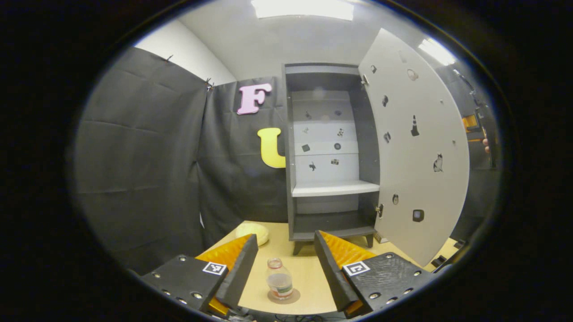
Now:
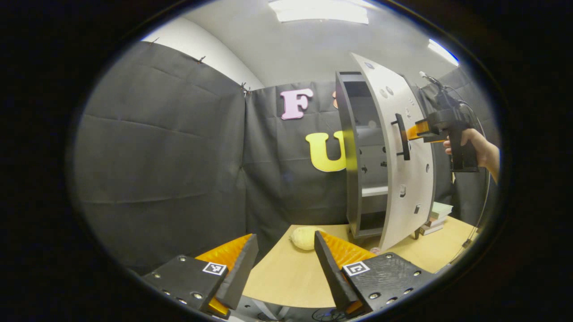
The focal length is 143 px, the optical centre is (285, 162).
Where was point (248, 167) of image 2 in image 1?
[202, 162]
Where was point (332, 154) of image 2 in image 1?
[282, 149]
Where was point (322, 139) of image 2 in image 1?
[275, 134]
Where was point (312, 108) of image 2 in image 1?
[268, 103]
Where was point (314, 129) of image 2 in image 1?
[268, 124]
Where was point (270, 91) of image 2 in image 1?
[231, 86]
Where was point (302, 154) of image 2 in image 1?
[253, 150]
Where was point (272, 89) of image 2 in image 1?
[233, 84]
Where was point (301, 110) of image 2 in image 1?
[257, 105]
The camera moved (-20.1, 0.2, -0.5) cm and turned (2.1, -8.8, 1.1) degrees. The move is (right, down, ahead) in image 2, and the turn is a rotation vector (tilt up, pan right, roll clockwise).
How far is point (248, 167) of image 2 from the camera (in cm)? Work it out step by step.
Same point in image 1: (202, 162)
Lens distortion: too large to triangulate
Depth ≈ 110.2 cm
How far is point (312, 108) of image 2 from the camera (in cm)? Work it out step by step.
Same point in image 1: (268, 103)
Lens distortion: too large to triangulate
Depth ≈ 107.7 cm
